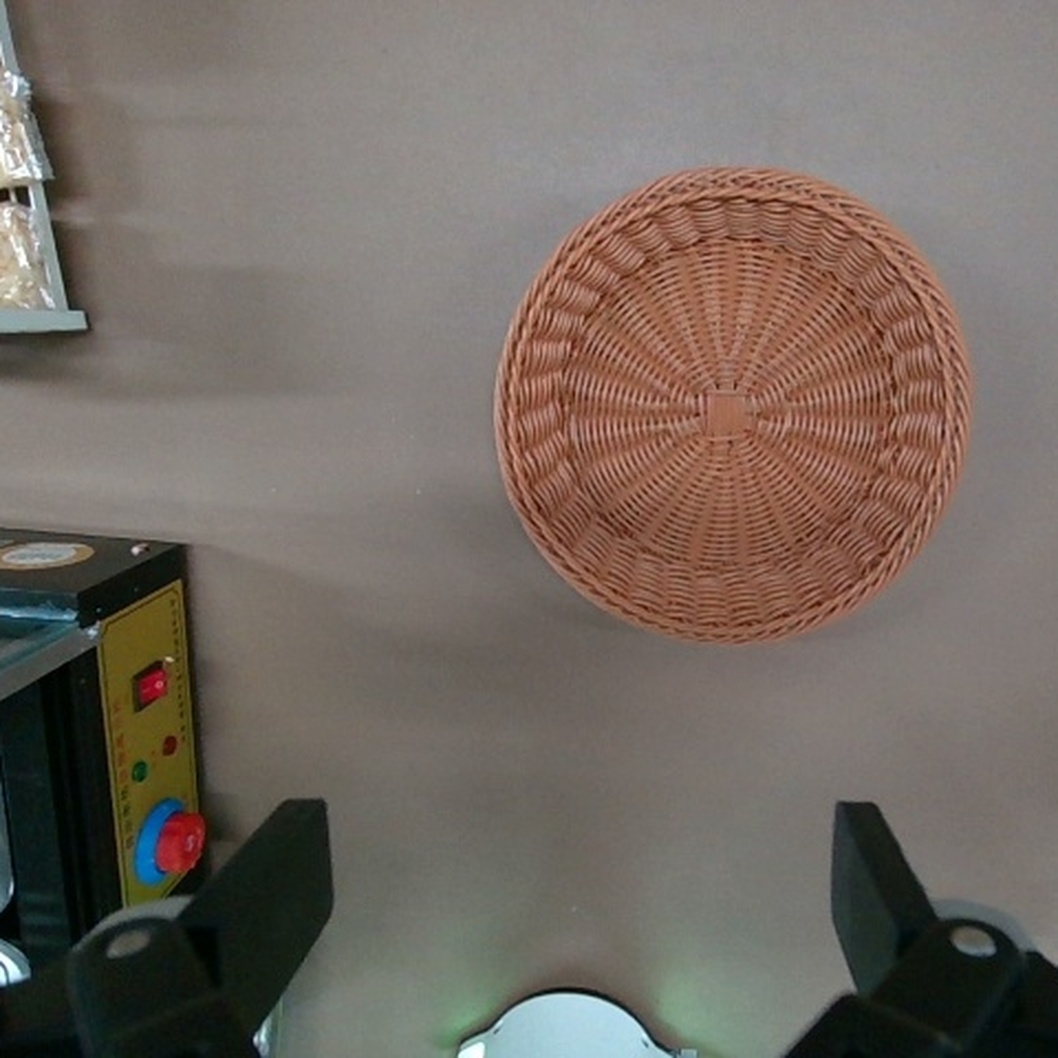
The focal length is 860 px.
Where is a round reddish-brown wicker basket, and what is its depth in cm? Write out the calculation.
Position in the image: (730, 408)
Endpoints: (732, 168), (732, 642)
Span in pixels = 642 − 168 = 474 px
Real span ≈ 28.9 cm
Distance from the camera = focal length × real span / span in pixels = 860 × 28.9 / 474 = 52.4 cm
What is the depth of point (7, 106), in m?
0.51
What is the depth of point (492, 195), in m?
0.55
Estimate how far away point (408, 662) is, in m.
0.63
